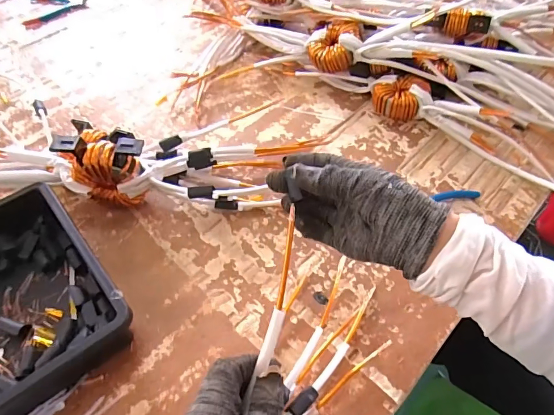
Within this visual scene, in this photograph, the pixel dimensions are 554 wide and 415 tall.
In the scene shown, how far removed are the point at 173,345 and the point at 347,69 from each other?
49.2cm

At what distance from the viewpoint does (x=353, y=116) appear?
0.65m

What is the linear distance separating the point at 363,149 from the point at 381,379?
0.34 metres

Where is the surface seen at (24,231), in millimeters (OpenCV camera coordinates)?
(-310, 30, 516)

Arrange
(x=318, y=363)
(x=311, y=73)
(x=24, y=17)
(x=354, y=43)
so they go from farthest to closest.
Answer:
1. (x=24, y=17)
2. (x=311, y=73)
3. (x=354, y=43)
4. (x=318, y=363)

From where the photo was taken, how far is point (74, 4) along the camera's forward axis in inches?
37.24

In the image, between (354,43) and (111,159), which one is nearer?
(111,159)

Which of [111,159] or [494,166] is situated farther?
[494,166]

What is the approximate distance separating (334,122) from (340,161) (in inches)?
12.67

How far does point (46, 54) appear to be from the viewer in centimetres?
83.6

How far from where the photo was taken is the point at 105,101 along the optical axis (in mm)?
723

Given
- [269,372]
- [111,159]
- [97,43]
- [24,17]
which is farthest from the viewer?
[24,17]

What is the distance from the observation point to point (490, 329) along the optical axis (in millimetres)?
271

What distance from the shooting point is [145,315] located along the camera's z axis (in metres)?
0.46

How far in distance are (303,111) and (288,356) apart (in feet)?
1.34

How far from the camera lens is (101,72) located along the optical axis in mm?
781

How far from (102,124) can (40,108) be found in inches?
3.63

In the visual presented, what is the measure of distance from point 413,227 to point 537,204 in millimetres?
344

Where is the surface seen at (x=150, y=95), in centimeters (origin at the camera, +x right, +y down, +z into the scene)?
(-22.0, -19.8, 71.5)

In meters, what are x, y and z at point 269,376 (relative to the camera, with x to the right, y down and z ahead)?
(-0.005, 0.131, 0.306)

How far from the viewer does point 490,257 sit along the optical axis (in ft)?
0.85

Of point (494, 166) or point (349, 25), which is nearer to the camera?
point (494, 166)

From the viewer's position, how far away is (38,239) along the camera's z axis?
0.52 metres
